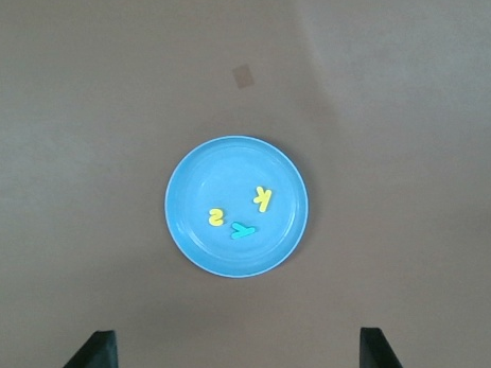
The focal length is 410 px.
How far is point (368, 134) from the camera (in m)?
0.577
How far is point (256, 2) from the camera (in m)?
0.565
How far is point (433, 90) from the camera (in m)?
0.569
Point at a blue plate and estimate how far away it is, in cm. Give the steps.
Pixel: (235, 204)
Edges: (186, 156), (287, 257)
Size in pixels = sqrt((287 - 186)^2 + (257 - 156)^2) = 143 px
Physical size: about 19.8 cm
Depth = focal length * physical size / size in pixels = 410 * 19.8 / 143 = 56.8 cm
